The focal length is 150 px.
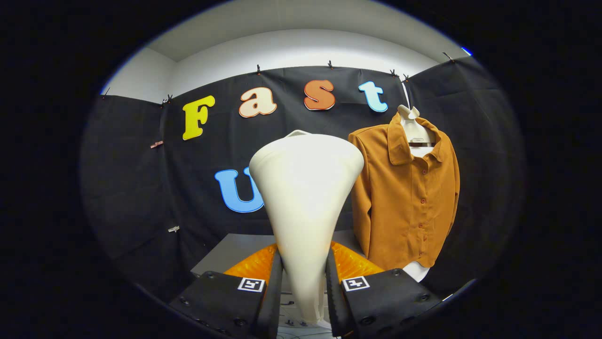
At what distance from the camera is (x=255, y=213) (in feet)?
3.018

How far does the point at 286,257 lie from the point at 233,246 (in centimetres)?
52.7

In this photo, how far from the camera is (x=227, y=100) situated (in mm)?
802

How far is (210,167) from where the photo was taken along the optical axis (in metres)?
0.854

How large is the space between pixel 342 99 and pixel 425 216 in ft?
2.960

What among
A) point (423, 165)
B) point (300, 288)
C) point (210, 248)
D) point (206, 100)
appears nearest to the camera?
point (300, 288)

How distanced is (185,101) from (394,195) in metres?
1.386

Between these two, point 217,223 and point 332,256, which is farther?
point 217,223

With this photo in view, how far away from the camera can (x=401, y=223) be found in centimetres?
36.5

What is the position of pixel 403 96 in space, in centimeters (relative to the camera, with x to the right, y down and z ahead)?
(79.8, -73.0, 88.9)

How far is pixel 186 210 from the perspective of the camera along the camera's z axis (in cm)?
86.3

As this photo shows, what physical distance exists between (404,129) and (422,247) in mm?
460

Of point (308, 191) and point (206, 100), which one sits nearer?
point (308, 191)

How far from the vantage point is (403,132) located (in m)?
0.333

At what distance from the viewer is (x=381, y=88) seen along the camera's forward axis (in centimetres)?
87.5

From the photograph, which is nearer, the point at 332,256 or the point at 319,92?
the point at 332,256

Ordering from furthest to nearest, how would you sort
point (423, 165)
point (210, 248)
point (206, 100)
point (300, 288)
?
point (210, 248) > point (206, 100) > point (423, 165) > point (300, 288)

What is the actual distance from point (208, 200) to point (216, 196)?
0.078 meters

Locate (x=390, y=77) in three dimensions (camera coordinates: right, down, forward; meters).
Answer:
(0.712, -0.936, 0.867)

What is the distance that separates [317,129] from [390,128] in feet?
1.910

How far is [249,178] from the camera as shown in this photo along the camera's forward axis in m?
0.893

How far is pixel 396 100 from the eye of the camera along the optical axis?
0.888 metres

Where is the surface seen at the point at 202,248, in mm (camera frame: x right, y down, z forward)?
(-823, 676, 903)
